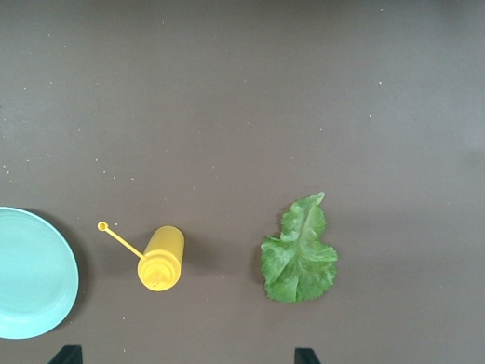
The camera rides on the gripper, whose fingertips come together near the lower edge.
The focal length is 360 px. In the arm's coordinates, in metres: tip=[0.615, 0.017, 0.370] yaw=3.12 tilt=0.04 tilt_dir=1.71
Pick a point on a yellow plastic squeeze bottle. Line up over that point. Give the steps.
Yellow plastic squeeze bottle: at (160, 264)
Spot straight below the gripper: (204, 226)
Gap right in the picture ≈ -0.044 m
Gap up in the picture ≈ -0.016 m
Picture right, in the arm's axes = (cos(yaw), sin(yaw)) = (cos(3.12), sin(3.12)) = (-1.000, 0.022)
Picture up, in the arm's axes = (-sin(yaw), cos(yaw)) = (-0.022, -1.000)
Move = gap right × picture right + gap up × picture up = -0.044 × (-1.000, 0.022) + (-0.016) × (-0.022, -1.000) = (0.044, 0.015) m
Target = tip + move = (0.615, 0.017) + (0.044, 0.015) = (0.659, 0.032) m
Distance to move = √(0.044² + 0.015²) = 0.046 m
Lined up before the move (within 0.02 m)? 0.046 ≥ 0.02, so no
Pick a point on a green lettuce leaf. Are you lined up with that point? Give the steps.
Green lettuce leaf: at (299, 270)
Spot straight below the gripper: (204, 226)
Gap right in the picture ≈ 0.139 m
Gap up in the picture ≈ -0.067 m
Picture right, in the arm's axes = (cos(yaw), sin(yaw)) = (cos(3.12), sin(3.12)) = (-1.000, 0.022)
Picture up, in the arm's axes = (-sin(yaw), cos(yaw)) = (-0.022, -1.000)
Move = gap right × picture right + gap up × picture up = 0.139 × (-1.000, 0.022) + (-0.067) × (-0.022, -1.000) = (-0.138, 0.070) m
Target = tip + move = (0.615, 0.017) + (-0.138, 0.070) = (0.477, 0.087) m
Distance to move = √((-0.138)² + 0.070²) = 0.155 m
Lined up (within 0.02 m)? 0.155 ≥ 0.02, so no
